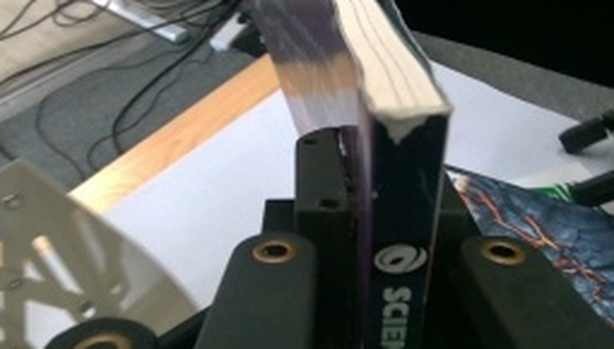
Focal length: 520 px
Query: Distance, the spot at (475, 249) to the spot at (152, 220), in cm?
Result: 42.7 centimeters
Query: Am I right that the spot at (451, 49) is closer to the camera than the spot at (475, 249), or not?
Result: nope
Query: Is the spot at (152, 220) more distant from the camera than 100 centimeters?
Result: nope
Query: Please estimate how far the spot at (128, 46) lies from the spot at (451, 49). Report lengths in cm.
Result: 115.5 centimeters
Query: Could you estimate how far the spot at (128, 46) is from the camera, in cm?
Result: 191.1 centimeters
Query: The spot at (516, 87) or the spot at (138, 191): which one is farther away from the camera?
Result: the spot at (516, 87)
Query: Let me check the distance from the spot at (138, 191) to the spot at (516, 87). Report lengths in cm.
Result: 144.3 centimeters
